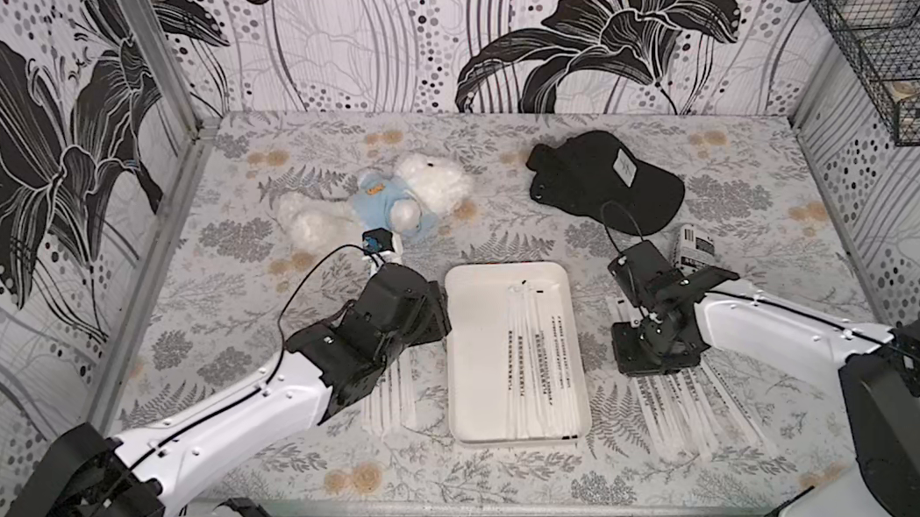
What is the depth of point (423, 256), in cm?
104.9
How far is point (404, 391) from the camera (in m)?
0.896
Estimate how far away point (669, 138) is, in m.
1.213
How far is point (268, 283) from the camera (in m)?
1.019
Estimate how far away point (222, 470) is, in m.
0.506
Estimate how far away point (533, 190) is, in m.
1.121
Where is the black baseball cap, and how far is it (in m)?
(595, 175), 1.074 m
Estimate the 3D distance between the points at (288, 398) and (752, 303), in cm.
43.2
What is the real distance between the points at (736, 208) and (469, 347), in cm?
52.9
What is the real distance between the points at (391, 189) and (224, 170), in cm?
35.8
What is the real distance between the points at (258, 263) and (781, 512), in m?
0.791
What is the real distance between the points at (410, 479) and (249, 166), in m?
0.629
